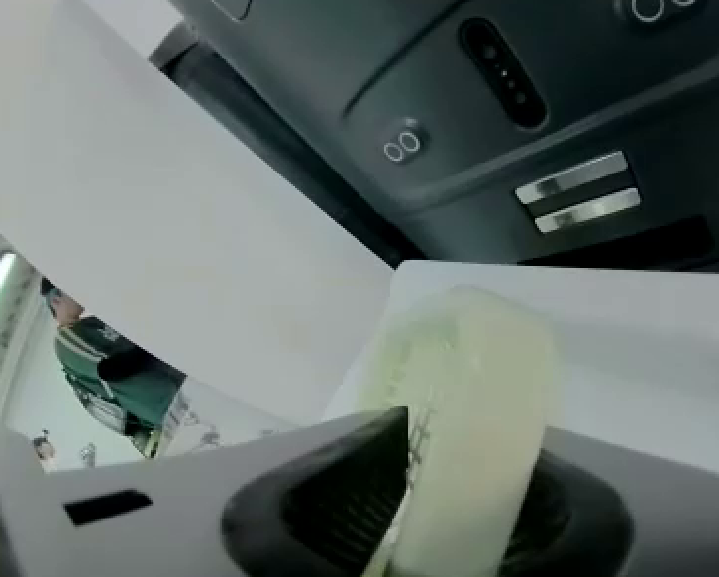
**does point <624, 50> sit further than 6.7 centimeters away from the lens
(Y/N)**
Y

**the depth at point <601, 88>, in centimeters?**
Roughly 12.6 centimeters

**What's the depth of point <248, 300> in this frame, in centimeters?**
Roughly 34.8 centimeters

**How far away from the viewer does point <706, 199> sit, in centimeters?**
Roughly 12.5 centimeters

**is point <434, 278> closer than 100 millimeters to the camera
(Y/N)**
N

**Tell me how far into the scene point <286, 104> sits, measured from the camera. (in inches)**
Roughly 12.2 inches

